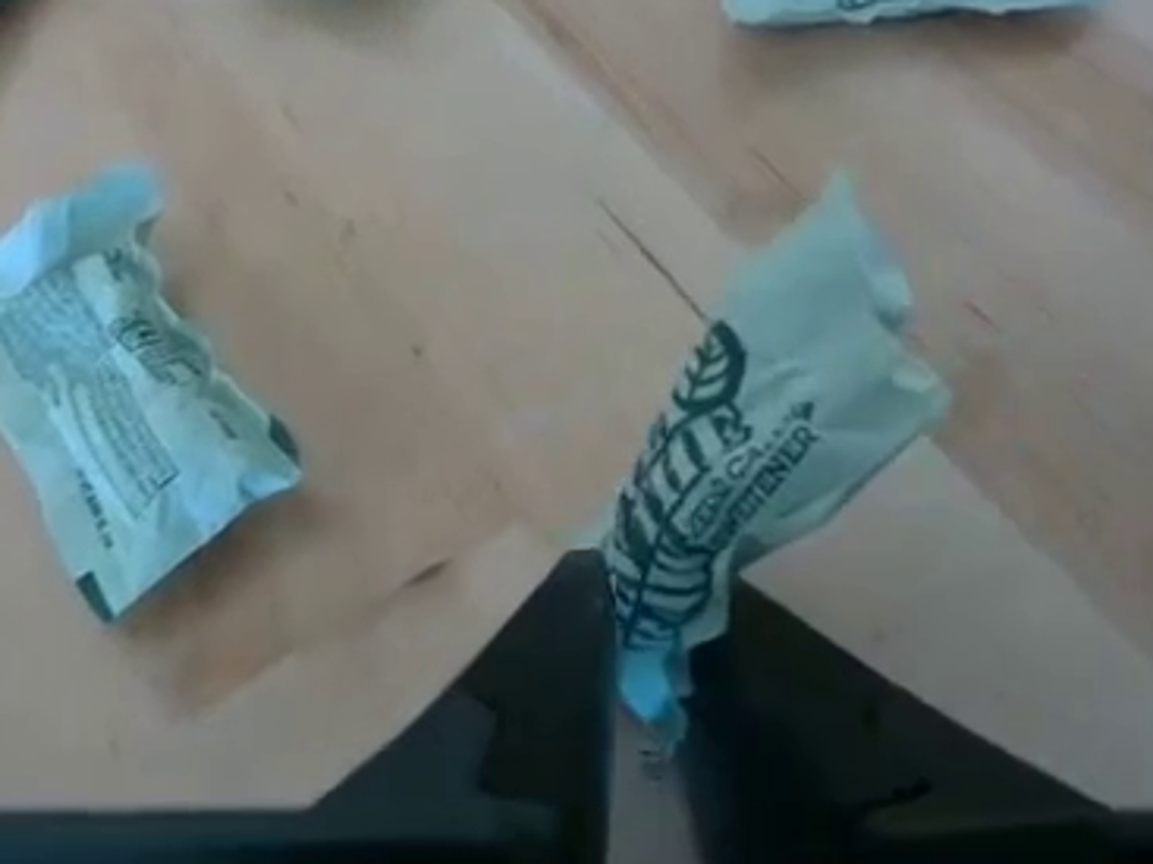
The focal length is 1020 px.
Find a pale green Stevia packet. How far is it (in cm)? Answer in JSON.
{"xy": [152, 447], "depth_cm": 11.6}
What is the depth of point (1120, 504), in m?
0.114
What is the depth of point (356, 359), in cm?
12.9
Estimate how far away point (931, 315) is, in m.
0.128
